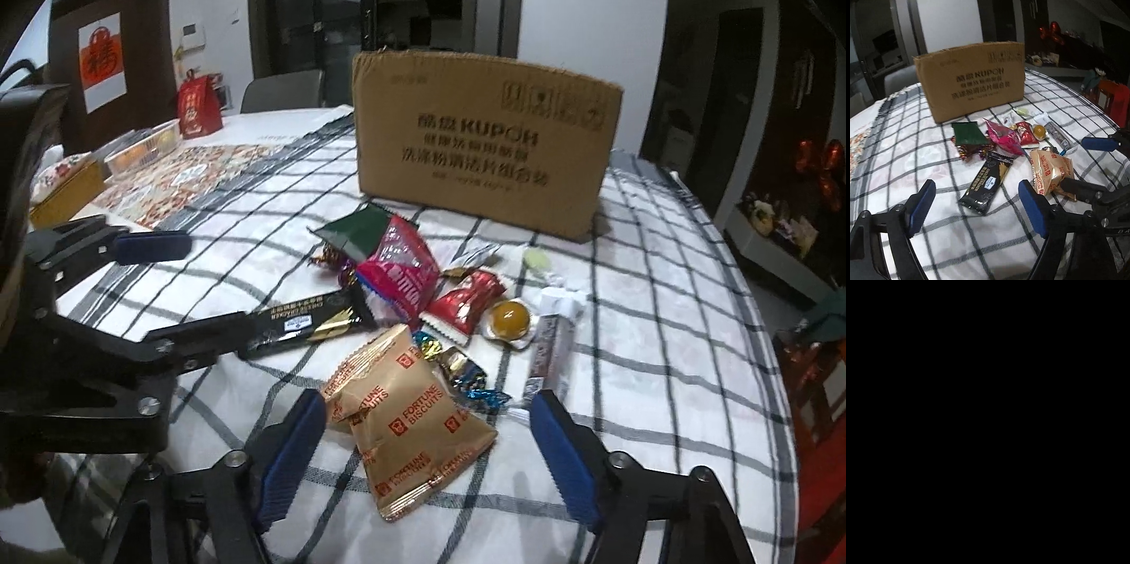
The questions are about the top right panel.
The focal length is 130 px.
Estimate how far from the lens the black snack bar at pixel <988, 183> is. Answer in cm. 16.6 cm.
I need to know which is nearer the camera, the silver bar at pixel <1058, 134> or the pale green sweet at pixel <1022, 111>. The silver bar.
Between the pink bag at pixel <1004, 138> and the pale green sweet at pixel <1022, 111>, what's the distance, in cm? 12.6 cm.
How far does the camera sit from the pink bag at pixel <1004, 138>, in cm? 18.4 cm.
